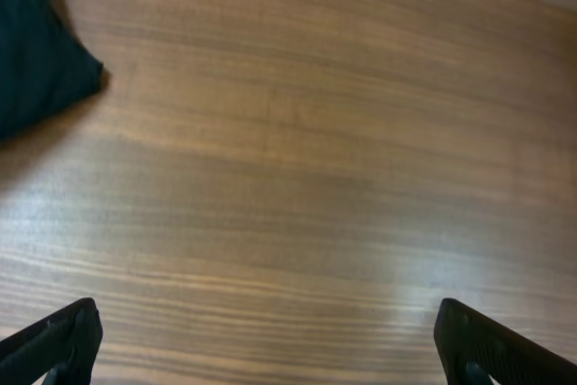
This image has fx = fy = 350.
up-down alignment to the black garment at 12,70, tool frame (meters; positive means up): 0.036
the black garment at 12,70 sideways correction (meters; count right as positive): -0.235
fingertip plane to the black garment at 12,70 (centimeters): 25.7
